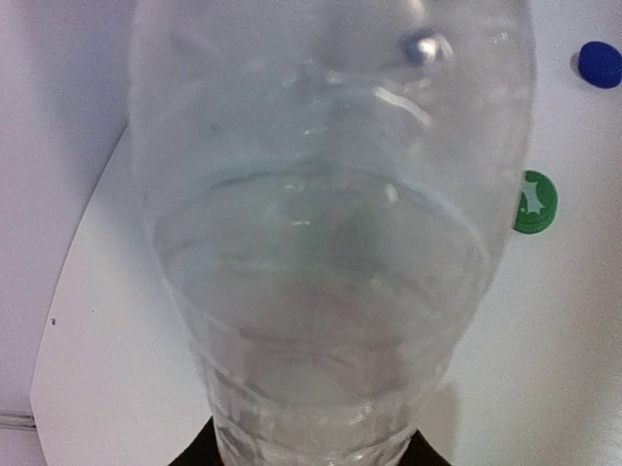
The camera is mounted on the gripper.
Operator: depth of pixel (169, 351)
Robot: 243mm
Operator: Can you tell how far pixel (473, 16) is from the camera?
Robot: 185mm
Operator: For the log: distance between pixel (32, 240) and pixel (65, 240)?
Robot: 62mm
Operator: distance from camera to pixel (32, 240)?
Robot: 417mm
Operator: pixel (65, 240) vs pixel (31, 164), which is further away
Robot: pixel (65, 240)
